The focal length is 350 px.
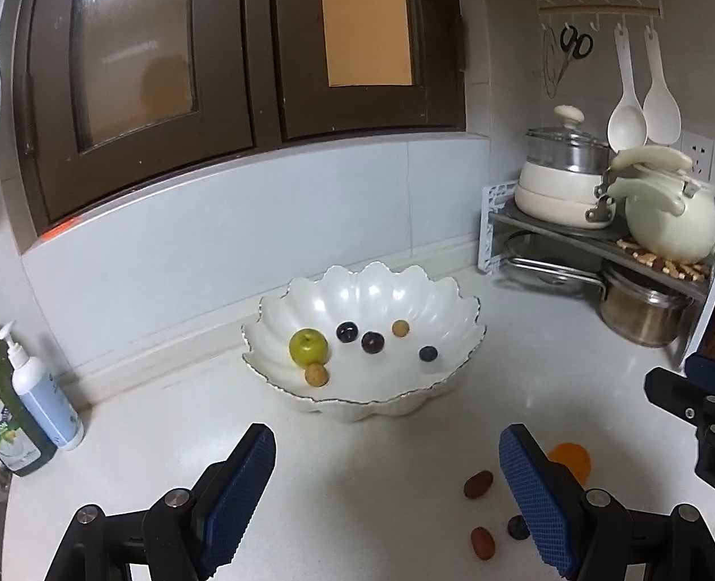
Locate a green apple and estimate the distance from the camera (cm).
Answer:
(309, 347), 40.0 cm

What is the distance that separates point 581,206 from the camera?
1.392 feet

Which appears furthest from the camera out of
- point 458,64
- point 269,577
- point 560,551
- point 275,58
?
point 458,64

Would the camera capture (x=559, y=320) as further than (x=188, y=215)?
Yes

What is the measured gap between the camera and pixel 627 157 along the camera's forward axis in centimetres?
35.4

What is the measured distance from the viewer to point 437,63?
0.539 meters

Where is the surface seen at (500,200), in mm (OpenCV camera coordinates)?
(243, -163, 555)

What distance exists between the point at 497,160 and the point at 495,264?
20.6cm

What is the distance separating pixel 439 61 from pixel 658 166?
42.1cm

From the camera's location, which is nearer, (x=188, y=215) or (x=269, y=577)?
(x=269, y=577)

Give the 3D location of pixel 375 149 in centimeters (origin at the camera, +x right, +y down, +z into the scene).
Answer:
(2.4, -21.3, 49.5)

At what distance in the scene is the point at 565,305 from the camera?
1.670 feet

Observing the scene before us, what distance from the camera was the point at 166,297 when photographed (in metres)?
0.434

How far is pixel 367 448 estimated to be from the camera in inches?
12.47

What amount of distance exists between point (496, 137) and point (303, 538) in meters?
0.683

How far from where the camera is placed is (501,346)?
433 millimetres

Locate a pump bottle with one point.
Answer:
(43, 393)

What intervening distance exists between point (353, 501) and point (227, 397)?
21.8cm

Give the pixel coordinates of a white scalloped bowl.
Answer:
(368, 277)

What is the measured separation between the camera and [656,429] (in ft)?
0.857
